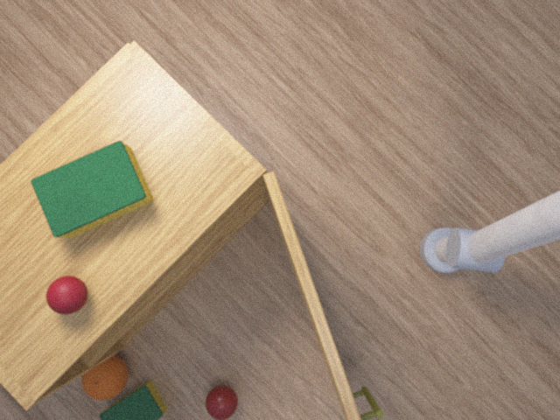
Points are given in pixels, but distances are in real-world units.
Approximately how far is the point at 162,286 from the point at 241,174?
9.71 inches

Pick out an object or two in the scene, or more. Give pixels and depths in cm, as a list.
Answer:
- ball [221, 402]: 79.5 cm

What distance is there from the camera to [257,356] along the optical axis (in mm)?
856

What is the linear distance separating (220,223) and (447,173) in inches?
17.67

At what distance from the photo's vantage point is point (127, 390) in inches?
33.51

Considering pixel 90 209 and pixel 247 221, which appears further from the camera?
pixel 247 221

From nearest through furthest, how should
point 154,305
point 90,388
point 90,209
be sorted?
point 90,209, point 90,388, point 154,305

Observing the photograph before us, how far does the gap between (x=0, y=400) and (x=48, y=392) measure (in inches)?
14.91

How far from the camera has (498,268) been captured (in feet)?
2.294

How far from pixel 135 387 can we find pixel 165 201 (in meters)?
0.460

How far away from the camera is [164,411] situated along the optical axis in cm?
82.6

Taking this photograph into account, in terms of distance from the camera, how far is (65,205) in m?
0.518

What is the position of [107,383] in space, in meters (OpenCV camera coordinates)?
(-0.287, 0.289, 0.786)

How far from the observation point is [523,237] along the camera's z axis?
1.796 feet

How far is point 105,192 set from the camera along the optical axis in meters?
0.519

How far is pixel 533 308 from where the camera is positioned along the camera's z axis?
33.98 inches

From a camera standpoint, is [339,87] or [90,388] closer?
[90,388]

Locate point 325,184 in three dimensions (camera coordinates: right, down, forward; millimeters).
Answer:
(84, -48, 883)
